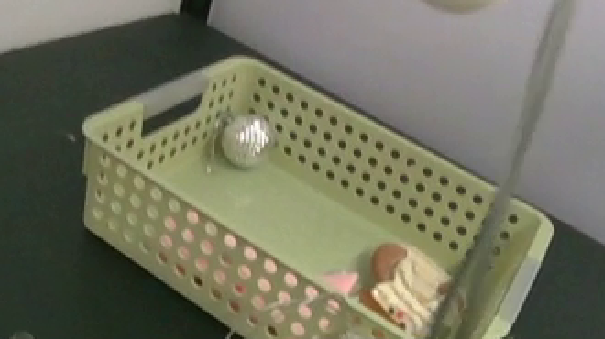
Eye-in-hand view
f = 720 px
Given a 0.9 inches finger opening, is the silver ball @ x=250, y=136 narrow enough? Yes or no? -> no
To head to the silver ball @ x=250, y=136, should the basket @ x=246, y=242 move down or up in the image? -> up
